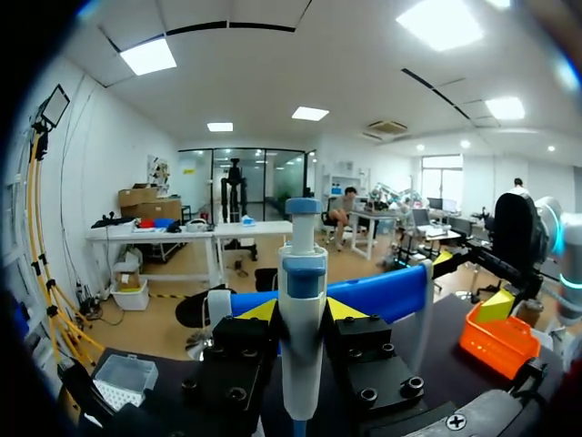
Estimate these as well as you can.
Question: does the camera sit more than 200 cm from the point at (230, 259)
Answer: yes

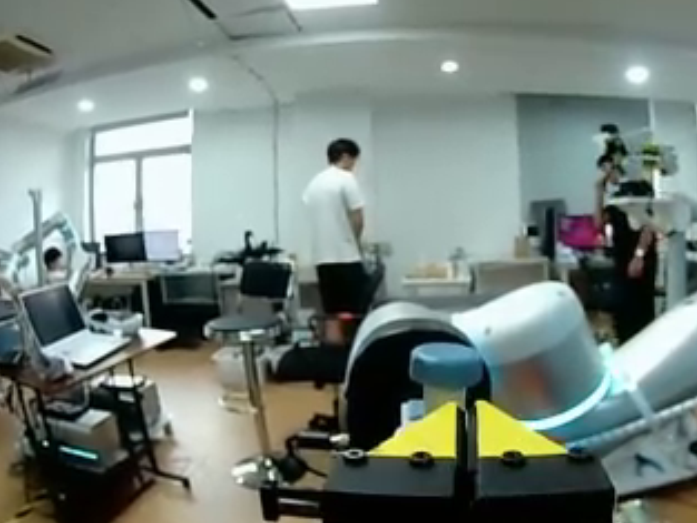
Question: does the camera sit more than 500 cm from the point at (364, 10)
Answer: no

